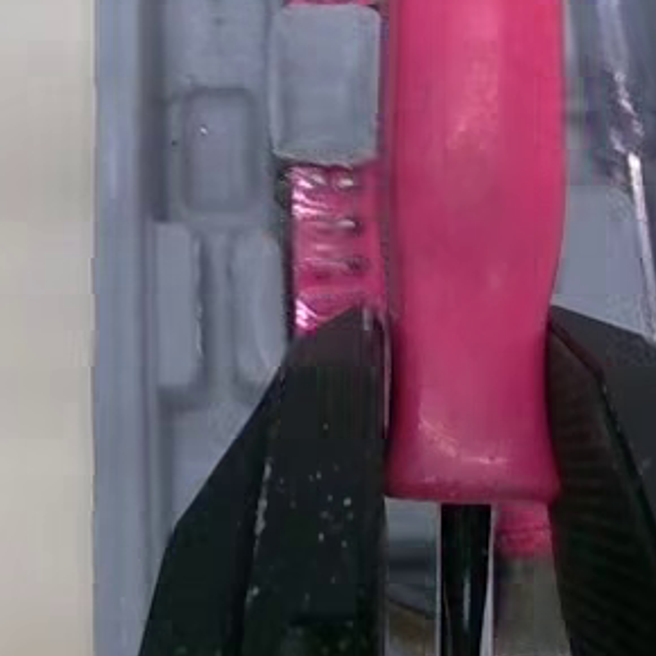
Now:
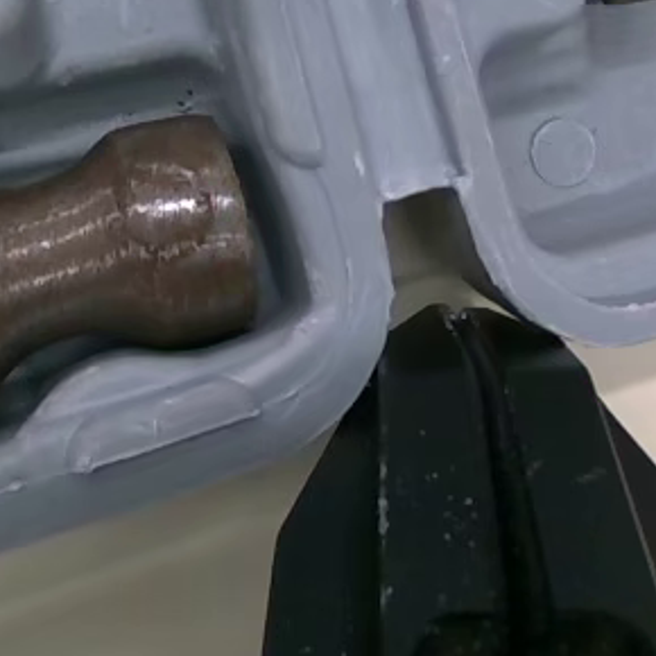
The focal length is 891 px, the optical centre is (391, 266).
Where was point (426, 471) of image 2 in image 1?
on the gripper
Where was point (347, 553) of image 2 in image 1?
on the gripper
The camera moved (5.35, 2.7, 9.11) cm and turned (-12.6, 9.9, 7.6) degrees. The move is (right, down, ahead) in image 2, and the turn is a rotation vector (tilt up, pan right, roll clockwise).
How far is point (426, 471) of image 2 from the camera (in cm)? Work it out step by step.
In image 1: it moves with the camera, so can't triangulate
Depth by eye ≈ 6.9 cm
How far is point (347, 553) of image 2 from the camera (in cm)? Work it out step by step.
In image 1: it moves with the camera, so can't triangulate
Depth by eye ≈ 6.6 cm
